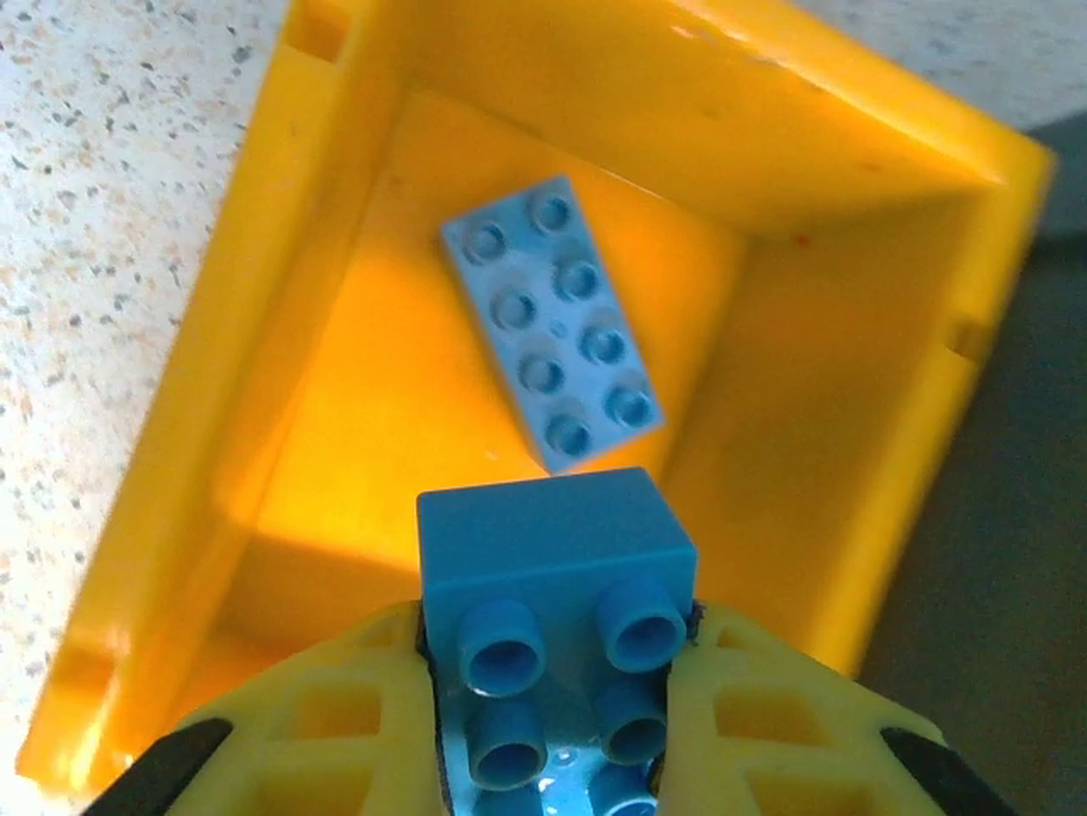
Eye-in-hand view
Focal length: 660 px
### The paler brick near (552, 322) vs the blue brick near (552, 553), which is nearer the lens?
blue brick

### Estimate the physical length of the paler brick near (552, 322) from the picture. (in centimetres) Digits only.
6.3

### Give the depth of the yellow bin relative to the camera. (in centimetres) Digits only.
12.3

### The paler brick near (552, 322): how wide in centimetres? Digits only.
3.1

